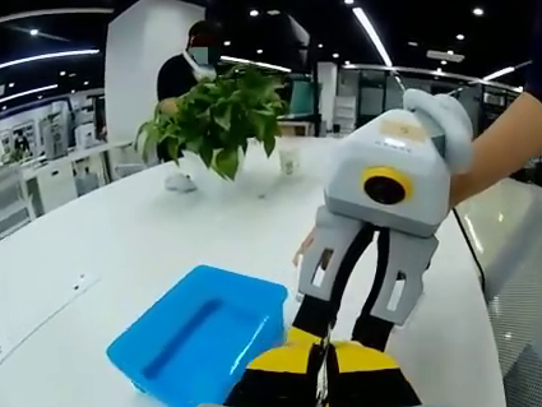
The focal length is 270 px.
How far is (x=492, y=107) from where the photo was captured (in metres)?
3.99

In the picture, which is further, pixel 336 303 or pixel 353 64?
pixel 353 64

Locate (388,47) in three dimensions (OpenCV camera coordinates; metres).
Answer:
(2.278, -3.333, 4.569)

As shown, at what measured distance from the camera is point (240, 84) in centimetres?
64.1

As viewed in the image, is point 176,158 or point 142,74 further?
point 142,74

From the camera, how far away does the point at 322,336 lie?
0.465 ft

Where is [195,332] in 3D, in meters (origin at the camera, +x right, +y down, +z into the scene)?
(-0.092, 0.144, 0.277)

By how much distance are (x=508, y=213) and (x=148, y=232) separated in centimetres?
354.8

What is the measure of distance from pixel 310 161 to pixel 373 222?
93.1 centimetres

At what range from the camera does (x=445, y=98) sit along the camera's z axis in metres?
0.12

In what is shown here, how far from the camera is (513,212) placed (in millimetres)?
2308

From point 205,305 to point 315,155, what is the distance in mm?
987

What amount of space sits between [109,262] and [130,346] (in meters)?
0.27

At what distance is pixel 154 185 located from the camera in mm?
876

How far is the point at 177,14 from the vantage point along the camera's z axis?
2739 mm

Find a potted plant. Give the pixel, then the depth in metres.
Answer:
[219,119], 0.549 metres

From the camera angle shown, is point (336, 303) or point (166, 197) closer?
point (336, 303)

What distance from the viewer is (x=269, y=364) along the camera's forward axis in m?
0.09
